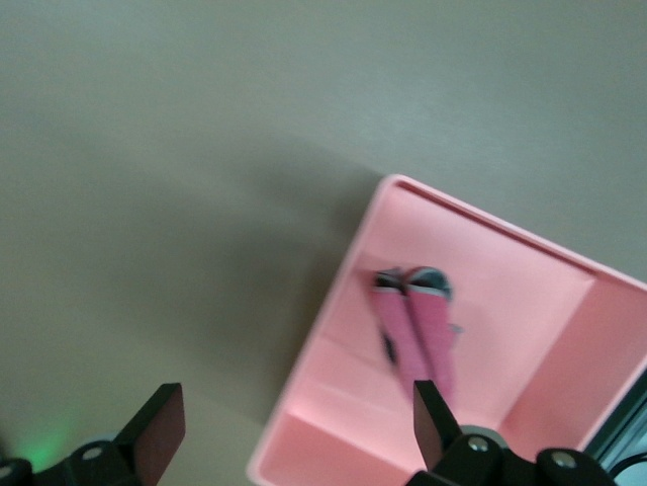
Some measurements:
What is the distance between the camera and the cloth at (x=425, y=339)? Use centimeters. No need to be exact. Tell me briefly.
38 cm.

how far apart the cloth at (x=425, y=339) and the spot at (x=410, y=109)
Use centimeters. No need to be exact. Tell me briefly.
Close to 23 cm.

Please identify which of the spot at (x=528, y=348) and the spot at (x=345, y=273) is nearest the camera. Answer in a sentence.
The nearer one is the spot at (x=345, y=273).

